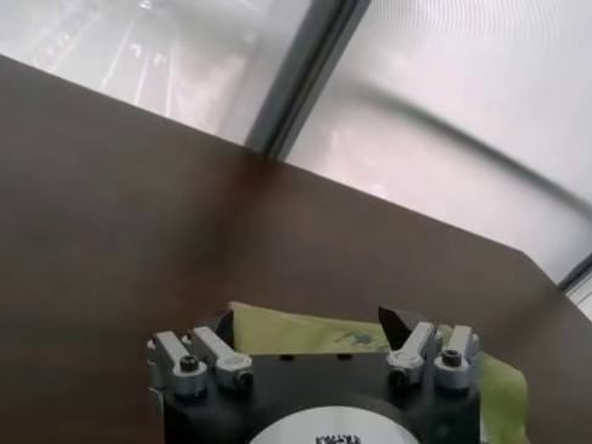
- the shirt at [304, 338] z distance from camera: 35.5 centimetres
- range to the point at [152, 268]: 34.1 centimetres
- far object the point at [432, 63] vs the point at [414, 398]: The point at [432, 63]
